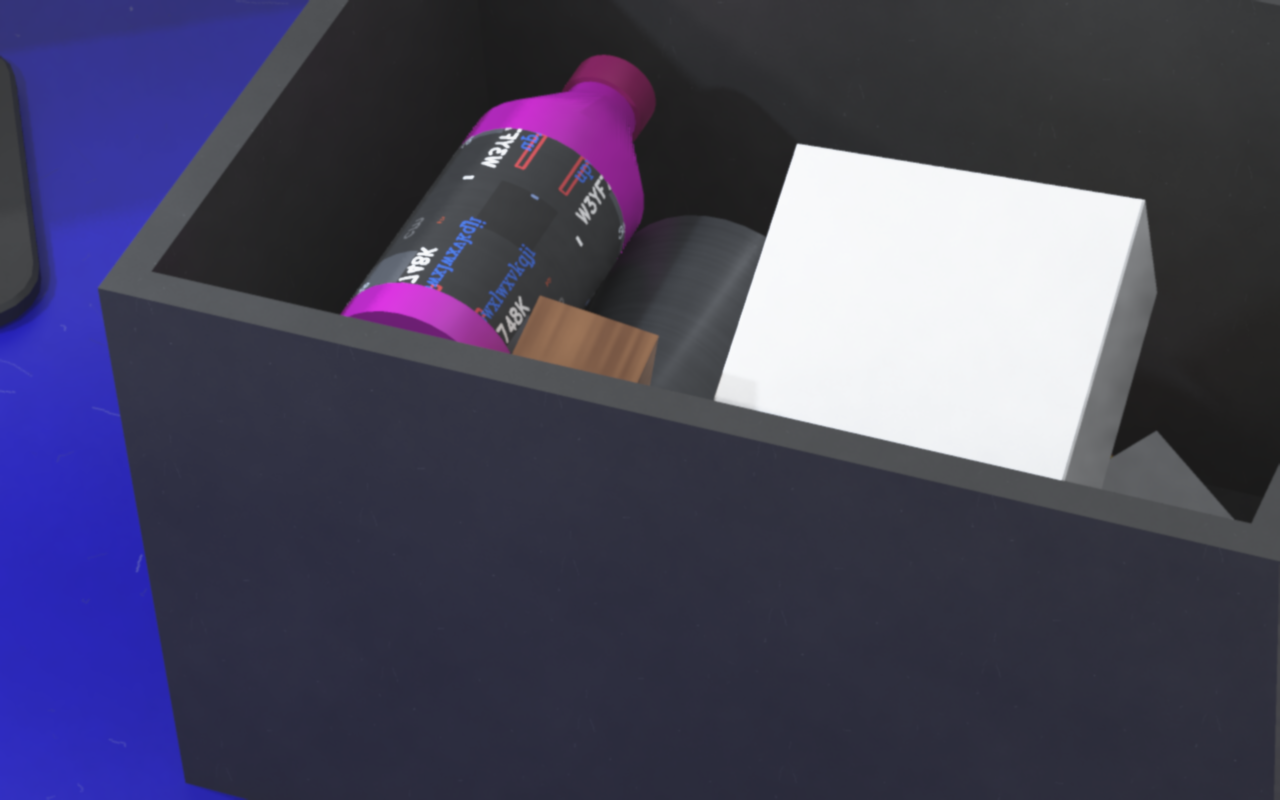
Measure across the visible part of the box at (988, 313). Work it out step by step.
Physical span ~ 12.7 cm
Edges: (759, 261), (1140, 348)
Apparent span = sqrt((1140 - 759)**2 + (348 - 261)**2) = 391 px
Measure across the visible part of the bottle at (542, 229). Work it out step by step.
Physical span ~ 6.4 cm
Edges: (448, 162), (606, 275)
Apparent span = sqrt((606 - 448)**2 + (275 - 162)**2) = 194 px
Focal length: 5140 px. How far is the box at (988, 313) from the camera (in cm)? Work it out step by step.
Depth = focal length * physical span / apparent span = 5140 * 12.7 / 391 = 167.0 cm
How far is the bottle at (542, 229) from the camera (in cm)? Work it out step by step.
Depth = focal length * physical span / apparent span = 5140 * 6.4 / 194 = 169.6 cm
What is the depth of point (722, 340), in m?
1.669
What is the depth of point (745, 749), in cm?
161.1
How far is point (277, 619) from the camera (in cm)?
166.0
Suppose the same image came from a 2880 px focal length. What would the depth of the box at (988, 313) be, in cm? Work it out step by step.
Depth = focal length * physical span / apparent span = 2880 * 12.7 / 391 = 93.5 cm
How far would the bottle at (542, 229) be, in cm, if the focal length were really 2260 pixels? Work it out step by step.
Depth = focal length * physical span / apparent span = 2260 * 6.4 / 194 = 74.6 cm
